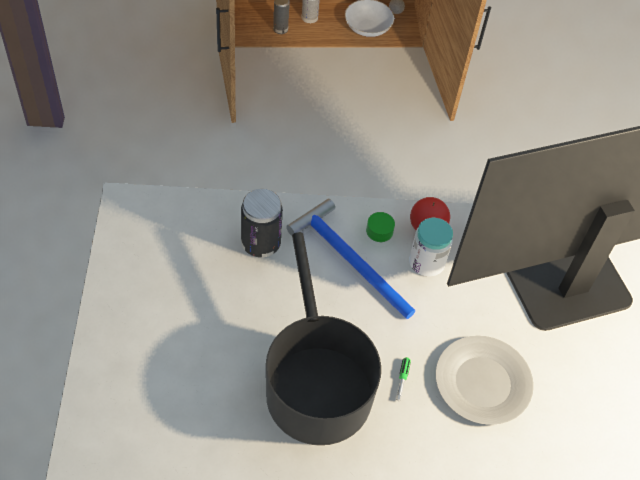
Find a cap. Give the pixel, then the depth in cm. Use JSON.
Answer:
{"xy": [380, 227], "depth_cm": 188.7}

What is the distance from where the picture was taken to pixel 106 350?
67.72 inches

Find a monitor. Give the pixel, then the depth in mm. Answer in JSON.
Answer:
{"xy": [556, 223], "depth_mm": 1636}

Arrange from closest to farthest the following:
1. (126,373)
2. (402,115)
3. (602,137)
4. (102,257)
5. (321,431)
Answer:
1. (602,137)
2. (321,431)
3. (126,373)
4. (102,257)
5. (402,115)

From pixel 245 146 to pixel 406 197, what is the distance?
0.542 m

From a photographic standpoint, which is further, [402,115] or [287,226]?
[402,115]

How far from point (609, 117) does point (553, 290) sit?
1.512 m

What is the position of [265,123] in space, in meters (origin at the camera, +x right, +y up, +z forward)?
(-0.178, 0.382, 3.052)

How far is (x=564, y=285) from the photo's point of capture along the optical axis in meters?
1.826

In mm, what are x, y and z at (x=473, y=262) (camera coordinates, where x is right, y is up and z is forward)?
(273, -40, 1656)

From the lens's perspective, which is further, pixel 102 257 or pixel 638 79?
pixel 638 79

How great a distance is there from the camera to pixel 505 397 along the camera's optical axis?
171.4 cm

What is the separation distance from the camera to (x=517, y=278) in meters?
1.860

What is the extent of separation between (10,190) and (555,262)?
1.712 metres

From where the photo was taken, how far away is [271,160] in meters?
2.964

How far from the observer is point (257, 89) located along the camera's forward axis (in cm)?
313.8

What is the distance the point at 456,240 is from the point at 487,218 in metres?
0.372

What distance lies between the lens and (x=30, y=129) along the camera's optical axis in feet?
9.751

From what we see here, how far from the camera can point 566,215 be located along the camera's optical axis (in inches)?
63.95
